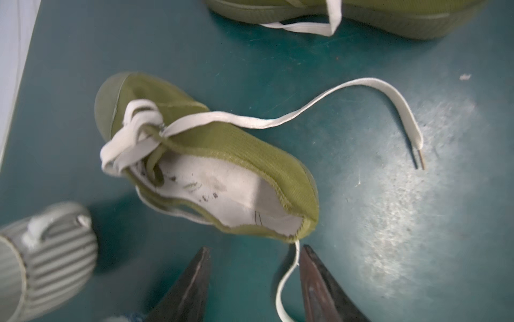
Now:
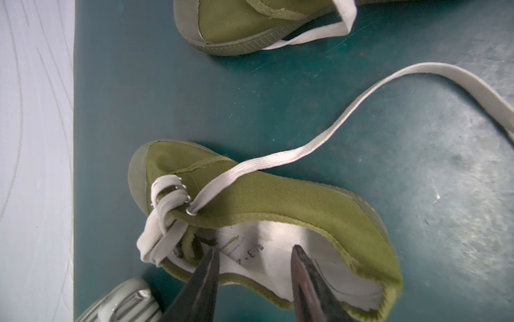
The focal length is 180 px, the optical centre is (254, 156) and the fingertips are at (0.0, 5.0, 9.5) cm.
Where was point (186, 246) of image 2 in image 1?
[151, 163]
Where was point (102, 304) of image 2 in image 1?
[35, 216]
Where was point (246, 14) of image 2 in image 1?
out of view
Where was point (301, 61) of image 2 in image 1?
[290, 47]
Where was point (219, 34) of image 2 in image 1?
out of view
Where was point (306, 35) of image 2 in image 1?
[300, 25]
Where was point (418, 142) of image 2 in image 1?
[357, 139]
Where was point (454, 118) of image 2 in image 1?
[385, 128]
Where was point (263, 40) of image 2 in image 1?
[263, 15]
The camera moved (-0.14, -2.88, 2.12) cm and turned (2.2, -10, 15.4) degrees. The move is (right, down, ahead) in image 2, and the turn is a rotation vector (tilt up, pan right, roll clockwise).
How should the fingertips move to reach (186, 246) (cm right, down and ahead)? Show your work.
Same point in image 1: (151, 163)
Lens distortion: small, but non-square pixels can throw off triangulation
Depth ~ 11.8 cm
Right of the camera ~ -4.5 cm
Down from the camera ~ 5.5 cm
Offset = (right, down, depth) - fingertips = (-4.5, 5.5, 11.8) - (0.0, 5.0, 9.5) = (-4.5, 0.5, 2.3) cm
Between the fingers? no
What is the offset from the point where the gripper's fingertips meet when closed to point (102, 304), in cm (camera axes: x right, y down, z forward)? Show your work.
Same point in image 1: (35, 216)
Lens distortion: small, but non-square pixels can throw off triangulation
Depth ~ 19.3 cm
Right of the camera ~ -16.4 cm
Down from the camera ~ 14.9 cm
Offset = (right, down, depth) - fingertips = (-16.4, 14.9, 19.3) - (0.0, 5.0, 9.5) = (-16.4, 9.9, 9.8) cm
Between the fingers? no
